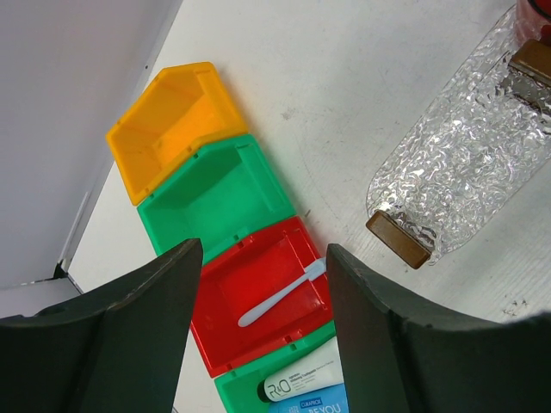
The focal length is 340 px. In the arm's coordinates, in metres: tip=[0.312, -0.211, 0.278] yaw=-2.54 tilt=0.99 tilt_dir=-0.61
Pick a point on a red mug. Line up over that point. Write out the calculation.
Red mug: pixel (532, 25)
Going straight down, the gripper lands at: (364, 232)
Offset right in the image ≈ 0.127 m
Offset up in the image ≈ 0.167 m
Image right, in the arm's axes = (cos(yaw), sin(yaw)) = (cos(-2.54), sin(-2.54)) = (-0.824, -0.566)
Image up, in the arm's axes = (-sin(yaw), cos(yaw)) = (0.566, -0.824)
Move = offset right * image right + offset up * image up = 0.127 * (-0.824, -0.566) + 0.167 * (0.566, -0.824) = (-0.010, -0.209) m
New position = tip + move = (0.312, -0.211) + (-0.010, -0.209) = (0.302, -0.420) m
Distance to move = sqrt((-0.010)^2 + (-0.209)^2) = 0.209 m
Lined up already (within 0.02 m)? 0.209 >= 0.02, so no
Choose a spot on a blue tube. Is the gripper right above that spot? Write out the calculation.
Blue tube: pixel (330, 399)
Going straight down, the gripper lands at: (364, 232)
Offset right in the image ≈ -0.046 m
Offset up in the image ≈ -0.188 m
Image right, in the arm's axes = (cos(yaw), sin(yaw)) = (cos(-2.54), sin(-2.54)) = (-0.824, -0.566)
Image up, in the arm's axes = (-sin(yaw), cos(yaw)) = (0.566, -0.824)
Move = offset right * image right + offset up * image up = -0.046 * (-0.824, -0.566) + (-0.188) * (0.566, -0.824) = (-0.069, 0.181) m
New position = tip + move = (0.312, -0.211) + (-0.069, 0.181) = (0.243, -0.030) m
Distance to move = sqrt((-0.069)^2 + 0.181^2) = 0.194 m
Lined up (within 0.02 m)? 0.194 >= 0.02, so no
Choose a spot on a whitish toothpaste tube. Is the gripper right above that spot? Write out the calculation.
Whitish toothpaste tube: pixel (318, 370)
Going straight down, the gripper lands at: (364, 232)
Offset right in the image ≈ -0.059 m
Offset up in the image ≈ -0.156 m
Image right, in the arm's axes = (cos(yaw), sin(yaw)) = (cos(-2.54), sin(-2.54)) = (-0.824, -0.566)
Image up, in the arm's axes = (-sin(yaw), cos(yaw)) = (0.566, -0.824)
Move = offset right * image right + offset up * image up = -0.059 * (-0.824, -0.566) + (-0.156) * (0.566, -0.824) = (-0.040, 0.162) m
New position = tip + move = (0.312, -0.211) + (-0.040, 0.162) = (0.272, -0.049) m
Distance to move = sqrt((-0.040)^2 + 0.162^2) = 0.167 m
Lined up (within 0.02 m)? 0.167 >= 0.02, so no
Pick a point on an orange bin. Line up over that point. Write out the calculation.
Orange bin: pixel (184, 112)
Going straight down, the gripper lands at: (364, 232)
Offset right in the image ≈ -0.285 m
Offset up in the image ≈ 0.166 m
Image right, in the arm's axes = (cos(yaw), sin(yaw)) = (cos(-2.54), sin(-2.54)) = (-0.824, -0.566)
Image up, in the arm's axes = (-sin(yaw), cos(yaw)) = (0.566, -0.824)
Move = offset right * image right + offset up * image up = -0.285 * (-0.824, -0.566) + 0.166 * (0.566, -0.824) = (0.329, 0.025) m
New position = tip + move = (0.312, -0.211) + (0.329, 0.025) = (0.641, -0.186) m
Distance to move = sqrt(0.329^2 + 0.025^2) = 0.330 m
Lined up already (within 0.02 m)? 0.330 >= 0.02, so no
